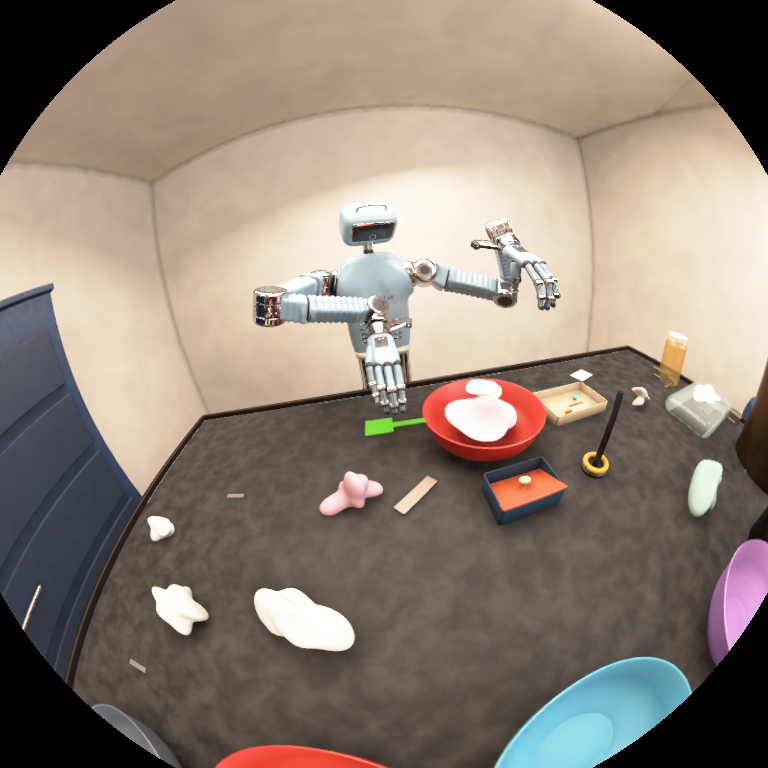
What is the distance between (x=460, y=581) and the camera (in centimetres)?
31.9

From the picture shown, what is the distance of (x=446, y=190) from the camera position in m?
1.568

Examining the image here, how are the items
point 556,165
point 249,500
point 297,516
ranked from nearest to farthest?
1. point 297,516
2. point 249,500
3. point 556,165

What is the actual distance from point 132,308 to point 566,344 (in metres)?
3.838

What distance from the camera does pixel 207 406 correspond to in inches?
84.81

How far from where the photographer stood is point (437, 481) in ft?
1.698

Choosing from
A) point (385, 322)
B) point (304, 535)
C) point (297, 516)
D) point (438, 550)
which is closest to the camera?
point (438, 550)

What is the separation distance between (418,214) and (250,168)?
1356mm

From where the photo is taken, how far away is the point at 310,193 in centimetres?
150.4

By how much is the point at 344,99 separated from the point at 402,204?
97.4cm

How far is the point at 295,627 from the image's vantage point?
0.220 meters

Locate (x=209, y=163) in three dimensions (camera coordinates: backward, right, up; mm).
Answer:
(-1233, -1391, 1757)

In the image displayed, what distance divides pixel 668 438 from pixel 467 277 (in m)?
0.863

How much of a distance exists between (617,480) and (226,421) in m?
1.216

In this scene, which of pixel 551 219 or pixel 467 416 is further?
pixel 551 219

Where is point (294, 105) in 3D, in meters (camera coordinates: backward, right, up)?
(-0.995, -0.614, 1.912)

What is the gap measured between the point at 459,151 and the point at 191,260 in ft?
7.541

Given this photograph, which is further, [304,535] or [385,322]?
[385,322]

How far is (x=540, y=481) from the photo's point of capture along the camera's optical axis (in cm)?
42.0

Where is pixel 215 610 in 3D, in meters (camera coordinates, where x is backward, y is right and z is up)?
(-0.269, -0.295, -0.397)

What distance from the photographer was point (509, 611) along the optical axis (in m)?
0.251

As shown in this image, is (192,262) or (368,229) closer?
(368,229)

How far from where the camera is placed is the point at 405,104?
1.181 metres
